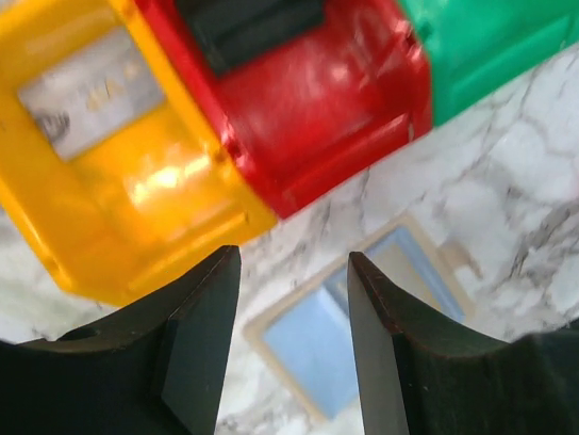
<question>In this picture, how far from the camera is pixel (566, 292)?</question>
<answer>33.2 cm</answer>
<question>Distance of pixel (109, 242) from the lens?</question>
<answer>29.0 cm</answer>
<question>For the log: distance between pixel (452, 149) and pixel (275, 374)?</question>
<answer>22.4 cm</answer>
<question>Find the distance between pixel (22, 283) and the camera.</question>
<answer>31.7 cm</answer>
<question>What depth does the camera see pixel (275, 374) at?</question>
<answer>33.5 cm</answer>
